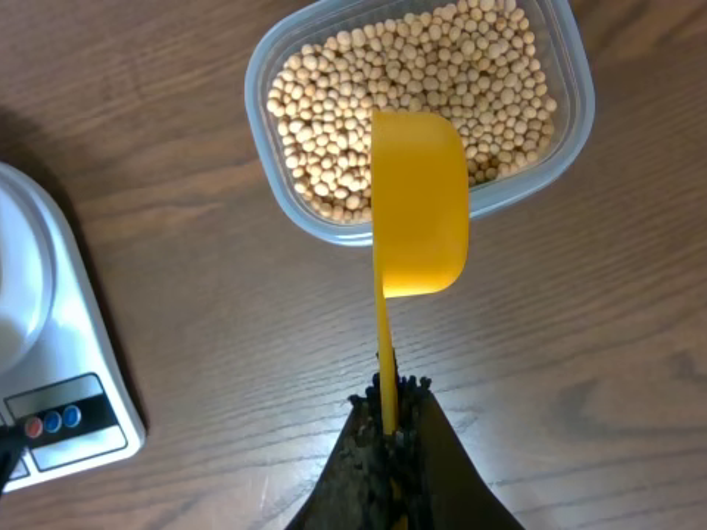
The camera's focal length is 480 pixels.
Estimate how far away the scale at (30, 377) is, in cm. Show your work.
Actual size ~ 20.2 cm
Edges: (30, 178), (30, 485)
Size in the image = 485 - 178 = 307 px
Distance = focal length * actual size / size in the image = 480 * 20.2 / 307 = 31.6 cm
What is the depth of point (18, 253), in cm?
28.2
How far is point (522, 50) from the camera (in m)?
0.24
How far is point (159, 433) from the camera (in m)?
0.32
